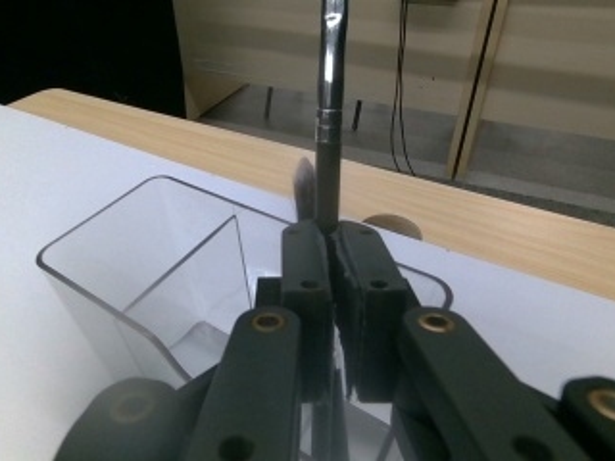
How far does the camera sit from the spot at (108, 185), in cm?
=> It's roughly 34.7 centimeters from the lens.
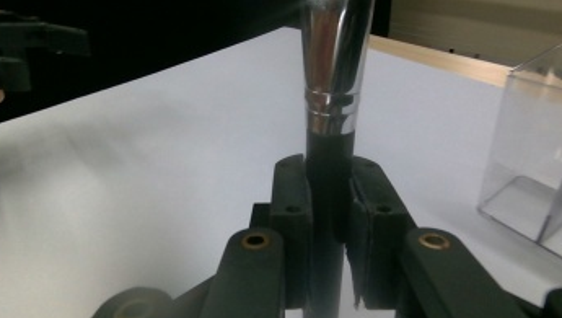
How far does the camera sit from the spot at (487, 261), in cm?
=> It's roughly 20.6 centimeters from the lens.
